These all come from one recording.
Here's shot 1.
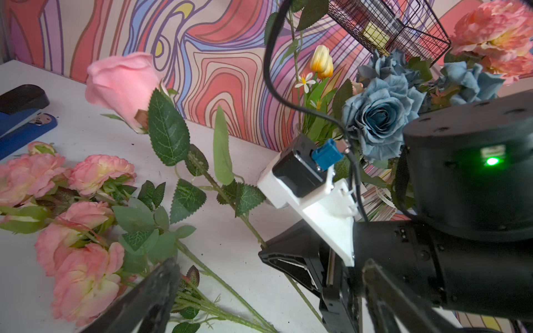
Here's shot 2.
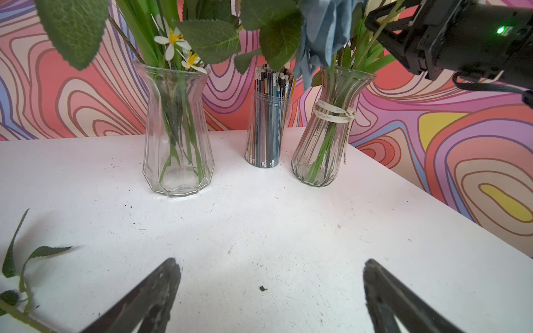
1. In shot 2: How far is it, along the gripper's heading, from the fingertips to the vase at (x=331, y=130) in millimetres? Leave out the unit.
272
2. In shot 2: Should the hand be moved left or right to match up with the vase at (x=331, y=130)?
right
